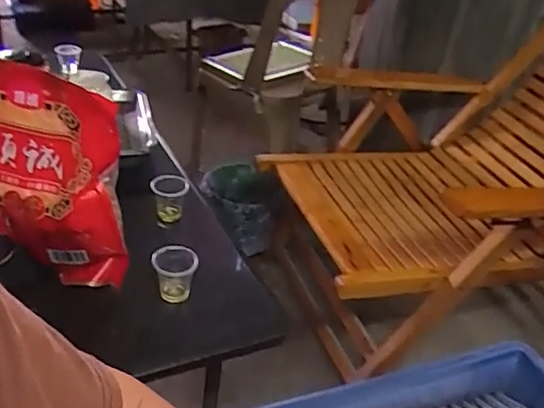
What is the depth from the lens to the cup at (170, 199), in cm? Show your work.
Opposite edges: (167, 174), (167, 225)
Real span parallel to the image plane ≈ 7.5 cm
Span in the image = 225 - 174 = 51 px
Focal length ≈ 570 px
Distance = focal length · real span / span in the image = 570 · 7.5 / 51 = 83.8 cm
